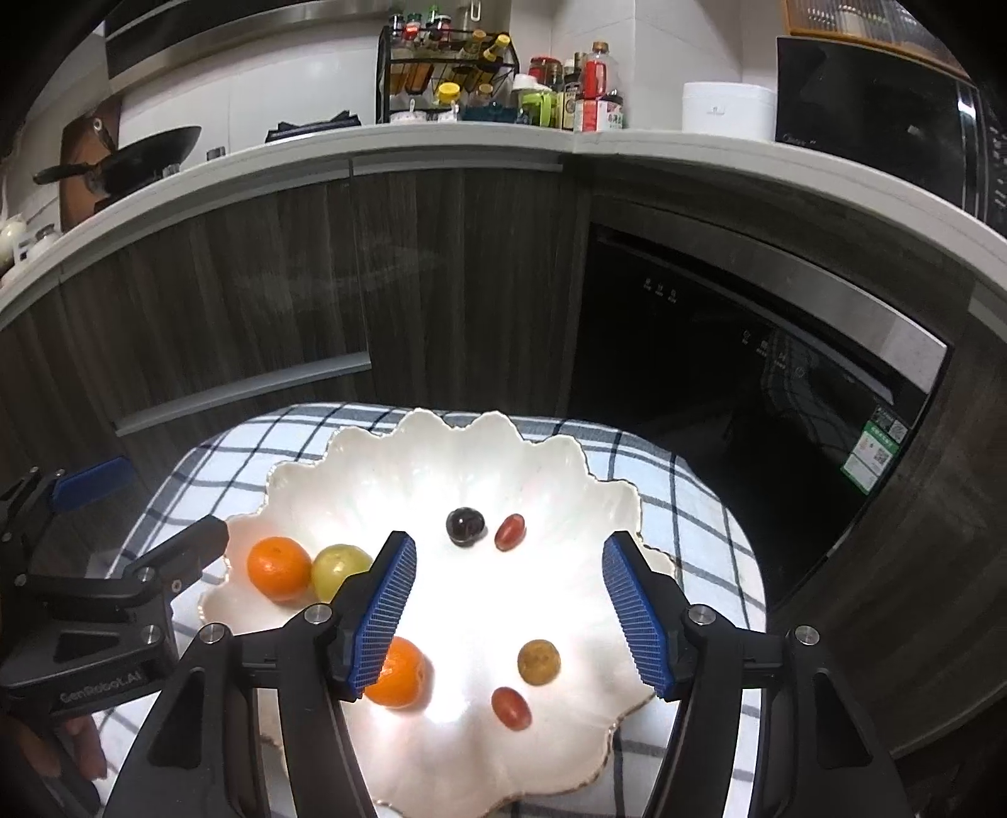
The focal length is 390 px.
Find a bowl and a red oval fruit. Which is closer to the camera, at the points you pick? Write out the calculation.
Bowl: at (442, 756), depth ≈ 15.8 cm
Red oval fruit: at (511, 529), depth ≈ 28.3 cm
Compare the depths: 15.8 < 28.3
Answer: bowl
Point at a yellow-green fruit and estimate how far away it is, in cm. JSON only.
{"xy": [333, 564], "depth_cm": 21.8}
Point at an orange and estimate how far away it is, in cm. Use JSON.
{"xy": [277, 564], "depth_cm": 20.7}
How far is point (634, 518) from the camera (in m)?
0.237
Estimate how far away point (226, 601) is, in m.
0.177
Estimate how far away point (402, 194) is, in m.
0.509
